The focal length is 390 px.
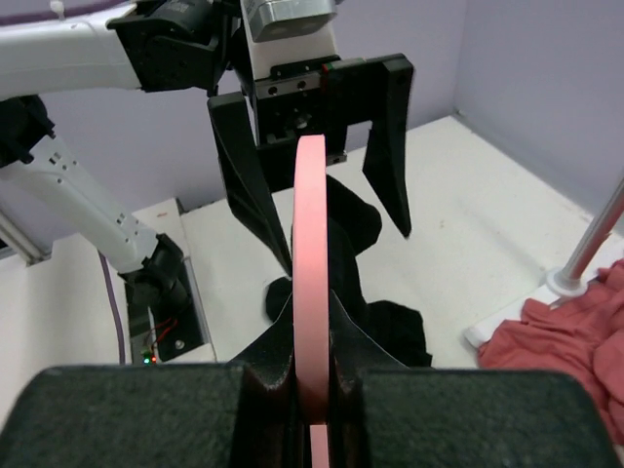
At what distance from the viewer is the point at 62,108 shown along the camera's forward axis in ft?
2.144

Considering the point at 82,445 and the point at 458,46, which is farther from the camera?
the point at 458,46

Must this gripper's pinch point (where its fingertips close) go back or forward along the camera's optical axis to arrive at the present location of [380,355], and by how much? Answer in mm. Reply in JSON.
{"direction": "back", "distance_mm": 65}

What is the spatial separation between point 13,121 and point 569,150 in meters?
0.863

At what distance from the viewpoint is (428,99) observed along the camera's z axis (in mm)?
967

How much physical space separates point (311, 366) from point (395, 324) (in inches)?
19.64

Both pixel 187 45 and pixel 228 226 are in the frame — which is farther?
pixel 228 226

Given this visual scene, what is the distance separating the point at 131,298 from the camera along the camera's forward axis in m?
0.687

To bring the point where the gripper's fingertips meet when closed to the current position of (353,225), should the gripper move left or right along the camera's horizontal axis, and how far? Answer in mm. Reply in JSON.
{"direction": "right", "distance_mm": 26}

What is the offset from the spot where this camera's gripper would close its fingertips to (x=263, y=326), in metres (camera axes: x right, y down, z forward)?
(-0.090, 0.122, 0.475)

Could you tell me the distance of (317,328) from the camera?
0.087 meters

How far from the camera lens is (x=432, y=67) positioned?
90.9cm

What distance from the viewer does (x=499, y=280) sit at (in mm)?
627

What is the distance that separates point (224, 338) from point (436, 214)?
17.74 inches

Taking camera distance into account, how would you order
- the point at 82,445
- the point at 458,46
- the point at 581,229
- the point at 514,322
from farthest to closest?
the point at 458,46, the point at 581,229, the point at 514,322, the point at 82,445

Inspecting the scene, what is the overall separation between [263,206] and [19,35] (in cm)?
26.8

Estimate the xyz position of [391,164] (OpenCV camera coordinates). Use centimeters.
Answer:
(5.3, -5.5, 28.1)

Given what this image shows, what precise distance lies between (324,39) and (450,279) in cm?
49.4

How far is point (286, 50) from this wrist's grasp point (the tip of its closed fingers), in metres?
0.162

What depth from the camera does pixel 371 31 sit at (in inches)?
31.10

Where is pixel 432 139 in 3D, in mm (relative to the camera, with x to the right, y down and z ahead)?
(268, -237, 908)

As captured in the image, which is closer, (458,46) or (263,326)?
(263,326)

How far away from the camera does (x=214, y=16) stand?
0.295 meters

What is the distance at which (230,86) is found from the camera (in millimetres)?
735

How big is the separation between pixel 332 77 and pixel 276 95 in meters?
0.038

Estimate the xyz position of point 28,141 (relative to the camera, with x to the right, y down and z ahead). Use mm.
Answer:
(-312, -105, 406)

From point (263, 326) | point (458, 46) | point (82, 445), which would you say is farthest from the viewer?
point (458, 46)
